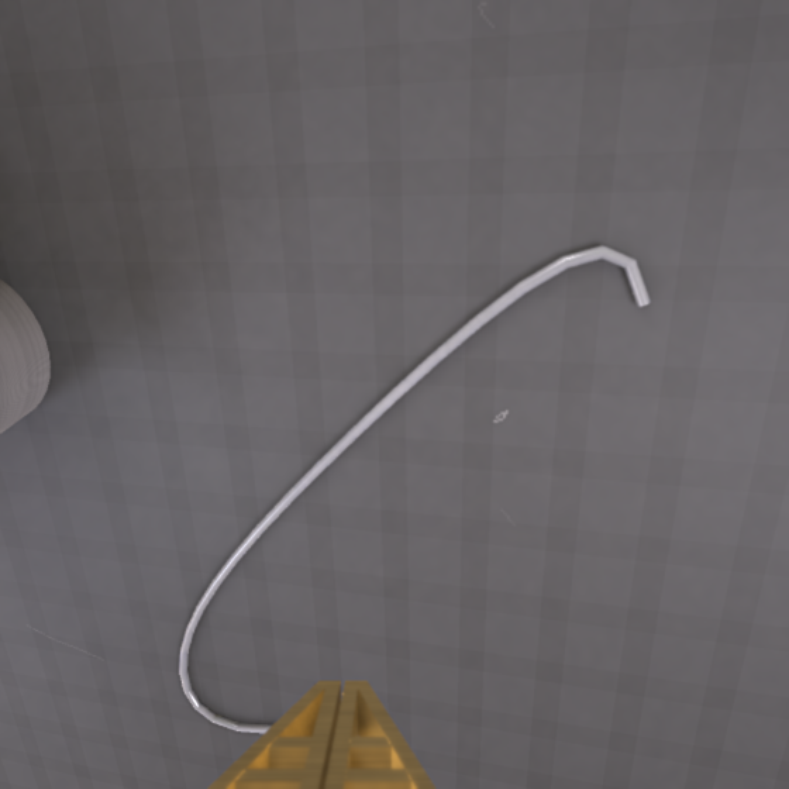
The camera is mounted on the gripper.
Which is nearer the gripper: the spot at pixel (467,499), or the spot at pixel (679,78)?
spot at pixel (467,499)
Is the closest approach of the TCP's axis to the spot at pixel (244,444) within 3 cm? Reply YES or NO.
NO
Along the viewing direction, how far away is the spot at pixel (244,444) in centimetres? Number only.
20.6
